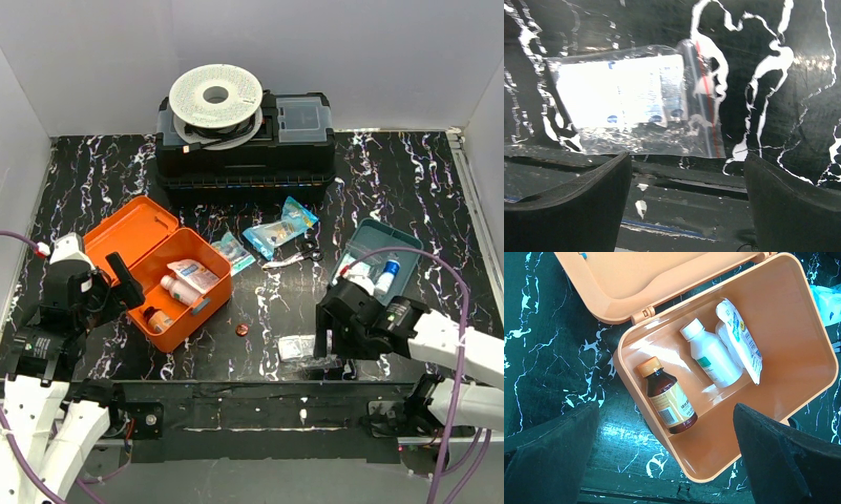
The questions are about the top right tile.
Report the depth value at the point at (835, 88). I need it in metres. 0.136
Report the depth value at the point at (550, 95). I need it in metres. 0.204
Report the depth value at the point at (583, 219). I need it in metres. 0.084
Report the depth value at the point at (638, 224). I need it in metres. 0.267
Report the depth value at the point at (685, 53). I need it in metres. 0.153
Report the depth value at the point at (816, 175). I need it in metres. 0.171
